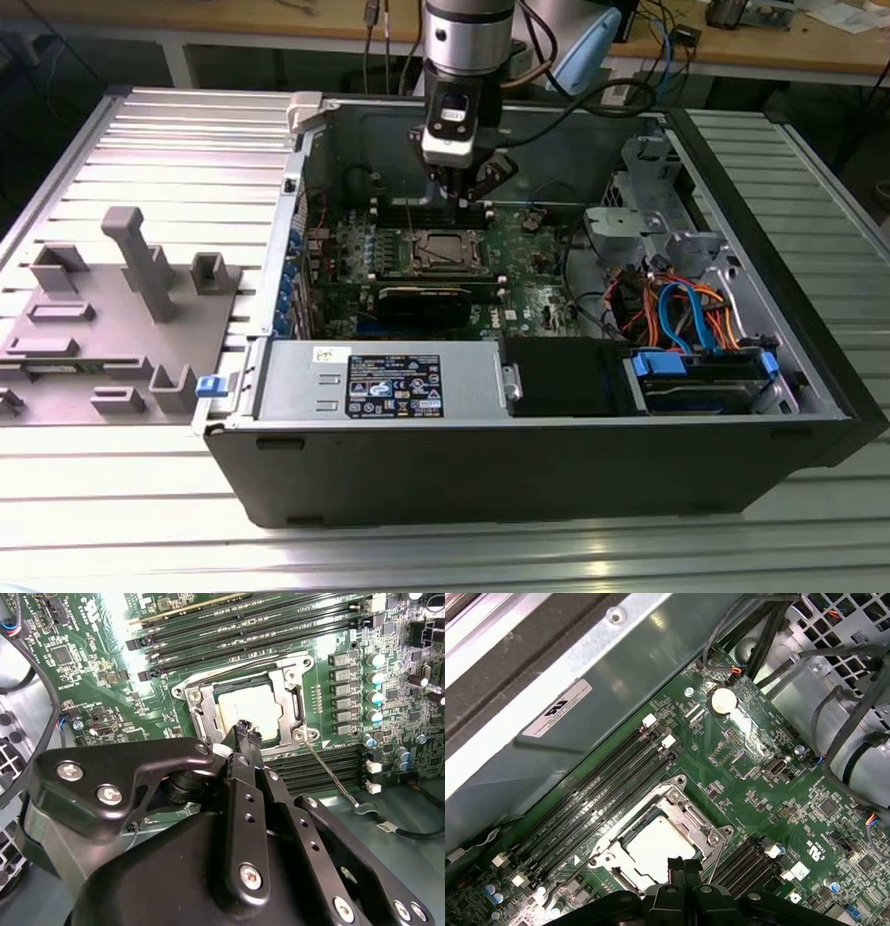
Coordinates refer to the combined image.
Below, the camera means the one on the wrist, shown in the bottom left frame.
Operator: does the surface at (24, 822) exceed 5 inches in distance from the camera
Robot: no
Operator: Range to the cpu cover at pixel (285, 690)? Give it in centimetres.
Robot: 19.4 centimetres
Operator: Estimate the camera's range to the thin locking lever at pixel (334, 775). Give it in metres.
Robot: 0.231 metres
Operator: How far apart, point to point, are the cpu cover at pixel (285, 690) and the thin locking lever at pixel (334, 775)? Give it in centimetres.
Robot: 8.8 centimetres
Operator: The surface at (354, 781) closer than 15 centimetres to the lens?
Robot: no
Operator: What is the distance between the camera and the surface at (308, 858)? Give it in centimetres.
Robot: 7.8 centimetres
